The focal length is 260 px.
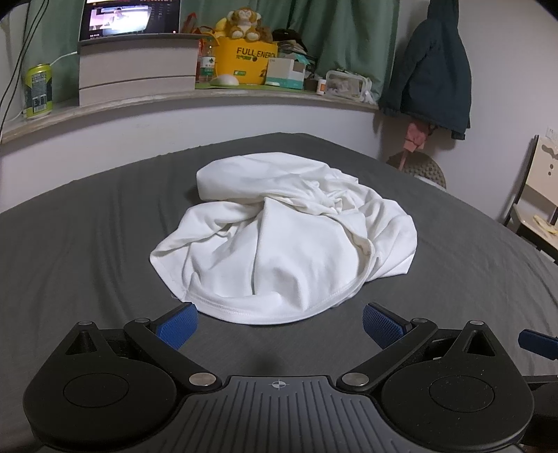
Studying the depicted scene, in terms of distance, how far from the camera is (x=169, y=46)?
0.432 m

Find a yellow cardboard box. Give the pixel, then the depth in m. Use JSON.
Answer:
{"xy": [244, 61], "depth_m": 0.965}

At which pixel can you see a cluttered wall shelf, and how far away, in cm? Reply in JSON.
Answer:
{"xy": [174, 99], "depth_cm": 53.7}

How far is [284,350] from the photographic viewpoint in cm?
24.7

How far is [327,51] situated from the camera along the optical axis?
1.233 meters

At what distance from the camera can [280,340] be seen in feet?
0.839

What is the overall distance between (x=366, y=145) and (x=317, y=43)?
2.423 ft

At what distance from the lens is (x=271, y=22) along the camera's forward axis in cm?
115.5

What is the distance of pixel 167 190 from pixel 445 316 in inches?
19.00

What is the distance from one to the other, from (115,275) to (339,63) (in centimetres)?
156.6

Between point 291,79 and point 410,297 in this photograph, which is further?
point 291,79

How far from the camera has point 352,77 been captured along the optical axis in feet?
3.970

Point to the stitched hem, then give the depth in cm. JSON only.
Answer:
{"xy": [279, 314], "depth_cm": 27.6}

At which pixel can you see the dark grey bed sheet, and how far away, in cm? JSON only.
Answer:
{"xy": [87, 251], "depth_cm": 29.8}

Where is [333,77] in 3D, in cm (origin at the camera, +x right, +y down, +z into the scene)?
(34.9, -98.0, 126.4)

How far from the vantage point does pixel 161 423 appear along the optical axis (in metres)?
0.048

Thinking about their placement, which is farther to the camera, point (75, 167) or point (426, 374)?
point (75, 167)

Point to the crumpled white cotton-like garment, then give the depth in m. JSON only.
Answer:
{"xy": [279, 237], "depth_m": 0.308}

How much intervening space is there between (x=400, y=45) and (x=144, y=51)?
142.9 cm

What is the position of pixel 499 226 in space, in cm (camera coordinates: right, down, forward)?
(65.1, -6.5, 55.5)

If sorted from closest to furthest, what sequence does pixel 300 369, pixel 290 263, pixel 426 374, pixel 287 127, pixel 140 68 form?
1. pixel 426 374
2. pixel 300 369
3. pixel 290 263
4. pixel 140 68
5. pixel 287 127

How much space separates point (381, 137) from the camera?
162.2 centimetres
